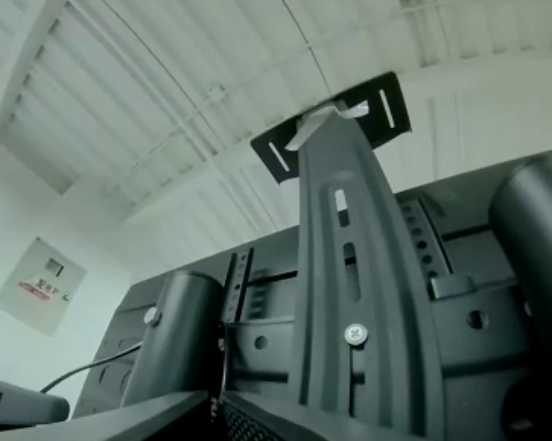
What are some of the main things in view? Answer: Metal bracket, cylindrical posts, wall panel, ceiling, cable
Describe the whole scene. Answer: The camera looks up from below at a dark metal stand with a long slotted bracket, flanked by dark cylindrical posts. Behind it is a large dark panel, and above is a pale ribbed ceiling. A light-coloured panel with a red label is on the wall at the left.
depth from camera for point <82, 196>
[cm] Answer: The camera sees point <82, 196> at a depth of 159.6 centimeters.
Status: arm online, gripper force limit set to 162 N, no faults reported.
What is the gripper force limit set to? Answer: 162 N
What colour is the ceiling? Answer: The ceiling is white with a slight greenish tint.
